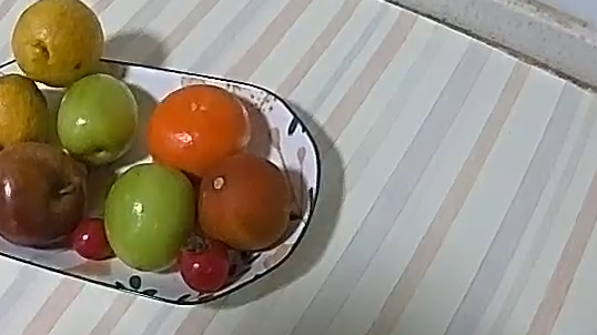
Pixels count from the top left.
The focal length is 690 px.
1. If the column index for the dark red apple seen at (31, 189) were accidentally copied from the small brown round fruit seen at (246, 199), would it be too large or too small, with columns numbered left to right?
too large
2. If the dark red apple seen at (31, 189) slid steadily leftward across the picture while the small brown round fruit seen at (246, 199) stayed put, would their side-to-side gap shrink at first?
no
